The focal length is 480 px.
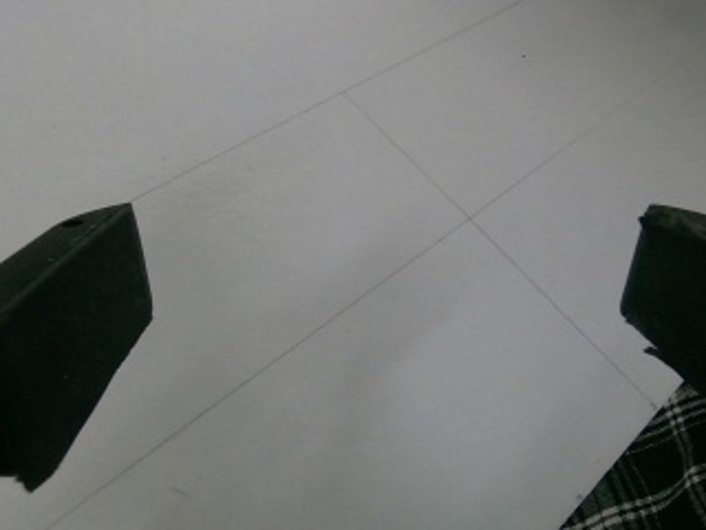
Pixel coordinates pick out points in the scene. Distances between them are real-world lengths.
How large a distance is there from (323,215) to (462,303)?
0.070 meters

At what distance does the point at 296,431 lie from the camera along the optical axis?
16.9cm

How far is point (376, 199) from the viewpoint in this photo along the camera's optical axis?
216 mm

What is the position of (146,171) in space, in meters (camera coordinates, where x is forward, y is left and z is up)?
(0.211, 0.091, 0.041)

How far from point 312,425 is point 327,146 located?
0.126 metres

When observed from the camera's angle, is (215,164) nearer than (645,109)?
Yes

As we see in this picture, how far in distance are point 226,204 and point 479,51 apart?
16.8 centimetres

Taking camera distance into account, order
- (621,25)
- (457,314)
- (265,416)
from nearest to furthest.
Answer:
(265,416), (457,314), (621,25)

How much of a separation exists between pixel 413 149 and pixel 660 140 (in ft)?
0.449

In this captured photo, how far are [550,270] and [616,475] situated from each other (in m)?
0.084

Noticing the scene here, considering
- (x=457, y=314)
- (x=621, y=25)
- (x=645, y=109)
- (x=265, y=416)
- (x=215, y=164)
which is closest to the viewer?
(x=265, y=416)

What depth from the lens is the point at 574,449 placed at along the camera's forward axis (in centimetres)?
17.7

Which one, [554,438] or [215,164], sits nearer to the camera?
[554,438]

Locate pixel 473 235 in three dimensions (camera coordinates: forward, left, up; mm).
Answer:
(214, -54, 13)

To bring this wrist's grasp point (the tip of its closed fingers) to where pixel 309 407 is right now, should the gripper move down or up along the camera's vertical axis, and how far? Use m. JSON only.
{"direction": "down", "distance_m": 0.056}

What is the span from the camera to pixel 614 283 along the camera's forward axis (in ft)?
0.691

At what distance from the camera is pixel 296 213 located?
209mm

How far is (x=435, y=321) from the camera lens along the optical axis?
193 millimetres

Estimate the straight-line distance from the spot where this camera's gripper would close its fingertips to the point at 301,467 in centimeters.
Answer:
9.6

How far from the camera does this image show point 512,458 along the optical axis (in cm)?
17.3

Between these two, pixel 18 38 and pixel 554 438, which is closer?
pixel 554 438

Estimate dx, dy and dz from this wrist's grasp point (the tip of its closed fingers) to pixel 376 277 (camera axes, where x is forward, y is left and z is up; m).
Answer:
(0.092, -0.004, -0.010)

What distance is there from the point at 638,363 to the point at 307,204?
0.154m

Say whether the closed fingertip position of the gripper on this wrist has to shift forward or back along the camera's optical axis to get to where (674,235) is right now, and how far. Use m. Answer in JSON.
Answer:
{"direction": "back", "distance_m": 0.029}

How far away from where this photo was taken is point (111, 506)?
0.501ft

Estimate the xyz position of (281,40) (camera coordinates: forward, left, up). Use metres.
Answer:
(0.255, 0.038, 0.120)

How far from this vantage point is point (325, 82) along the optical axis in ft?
0.804
